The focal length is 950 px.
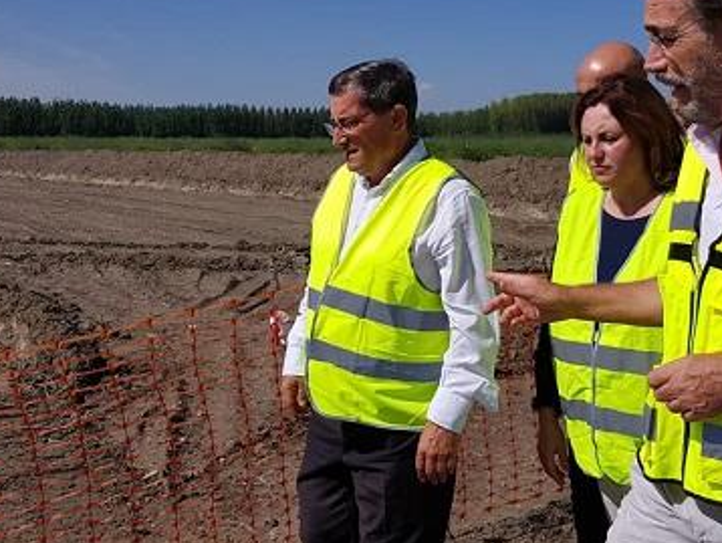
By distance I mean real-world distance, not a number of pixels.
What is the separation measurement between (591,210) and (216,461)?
355cm

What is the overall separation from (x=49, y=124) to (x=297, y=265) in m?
56.3

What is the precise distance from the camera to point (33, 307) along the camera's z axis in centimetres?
1018

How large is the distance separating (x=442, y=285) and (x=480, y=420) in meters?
3.54

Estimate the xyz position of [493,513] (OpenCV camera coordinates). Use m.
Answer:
(0.68, 1.24, 4.97)

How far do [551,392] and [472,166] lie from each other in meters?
19.9

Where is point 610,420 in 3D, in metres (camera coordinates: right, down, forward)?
(0.74, 0.44, 2.83)

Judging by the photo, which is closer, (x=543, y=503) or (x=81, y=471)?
(x=543, y=503)

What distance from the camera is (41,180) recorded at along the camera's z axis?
2871 centimetres

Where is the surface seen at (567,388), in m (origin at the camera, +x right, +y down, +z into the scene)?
(0.65, 0.37, 3.02)

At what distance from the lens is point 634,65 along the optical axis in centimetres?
380

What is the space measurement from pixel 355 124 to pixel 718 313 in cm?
152

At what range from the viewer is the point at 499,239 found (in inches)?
618

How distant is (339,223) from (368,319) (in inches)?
15.5

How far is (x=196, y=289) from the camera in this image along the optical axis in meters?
12.1

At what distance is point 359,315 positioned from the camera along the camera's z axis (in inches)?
118

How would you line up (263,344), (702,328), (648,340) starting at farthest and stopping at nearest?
(263,344) > (648,340) > (702,328)

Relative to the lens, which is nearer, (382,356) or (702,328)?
(702,328)

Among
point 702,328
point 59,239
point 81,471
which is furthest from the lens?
point 59,239

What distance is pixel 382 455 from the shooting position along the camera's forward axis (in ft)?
9.93

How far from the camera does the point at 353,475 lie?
312 cm

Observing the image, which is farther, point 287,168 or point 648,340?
point 287,168

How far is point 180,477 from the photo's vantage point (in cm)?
578
